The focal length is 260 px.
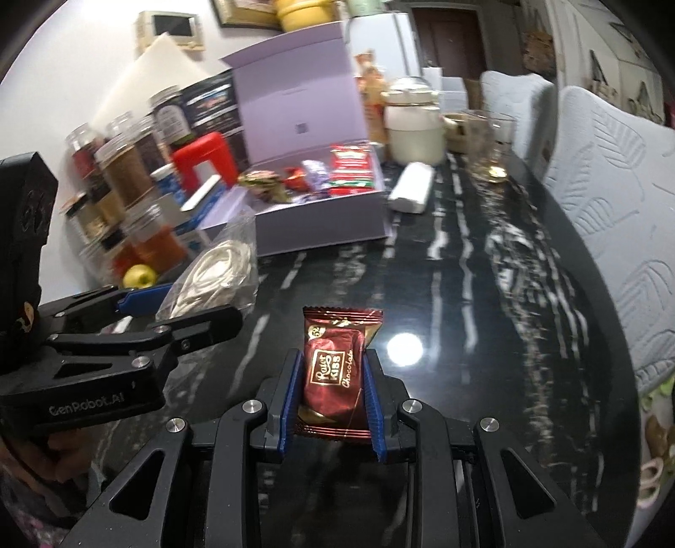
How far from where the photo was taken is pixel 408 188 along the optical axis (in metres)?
0.317

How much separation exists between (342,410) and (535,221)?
1.077ft

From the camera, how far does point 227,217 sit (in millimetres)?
346

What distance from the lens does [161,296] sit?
15.6 cm

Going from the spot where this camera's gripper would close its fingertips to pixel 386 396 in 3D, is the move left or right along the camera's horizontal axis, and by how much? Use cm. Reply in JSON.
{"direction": "right", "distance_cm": 1.7}

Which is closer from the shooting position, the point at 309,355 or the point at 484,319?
the point at 309,355

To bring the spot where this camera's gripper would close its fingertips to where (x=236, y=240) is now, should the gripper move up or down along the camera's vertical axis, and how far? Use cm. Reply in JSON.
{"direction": "up", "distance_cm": 6.7}

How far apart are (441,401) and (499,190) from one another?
328mm

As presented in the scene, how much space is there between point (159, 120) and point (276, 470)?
0.491m

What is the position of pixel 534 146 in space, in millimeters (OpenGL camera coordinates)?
(446, 313, -376)

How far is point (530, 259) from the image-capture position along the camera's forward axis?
215mm

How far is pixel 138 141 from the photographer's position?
25.4 cm

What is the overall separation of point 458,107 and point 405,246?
71.2 cm

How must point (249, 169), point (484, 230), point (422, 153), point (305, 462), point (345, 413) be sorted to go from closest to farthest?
point (345, 413) → point (305, 462) → point (484, 230) → point (422, 153) → point (249, 169)

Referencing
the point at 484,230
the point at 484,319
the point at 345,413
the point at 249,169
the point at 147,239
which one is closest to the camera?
the point at 345,413

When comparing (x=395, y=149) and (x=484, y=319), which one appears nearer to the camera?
(x=484, y=319)

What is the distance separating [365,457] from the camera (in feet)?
0.458

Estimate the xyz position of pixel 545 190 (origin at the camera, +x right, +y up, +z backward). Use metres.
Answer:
(0.350, 0.160, -0.297)

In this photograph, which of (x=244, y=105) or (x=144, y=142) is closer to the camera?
(x=144, y=142)

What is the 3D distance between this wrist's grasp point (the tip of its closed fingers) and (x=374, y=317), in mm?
30

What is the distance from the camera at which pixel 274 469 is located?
143 mm

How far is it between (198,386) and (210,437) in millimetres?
169

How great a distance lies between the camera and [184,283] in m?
0.152

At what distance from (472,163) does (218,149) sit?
412 mm

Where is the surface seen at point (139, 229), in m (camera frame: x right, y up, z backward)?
(-0.263, 0.079, -0.277)

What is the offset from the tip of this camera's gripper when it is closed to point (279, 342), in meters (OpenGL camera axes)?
(-0.047, -0.011, -0.090)

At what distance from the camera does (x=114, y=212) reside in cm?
30.4
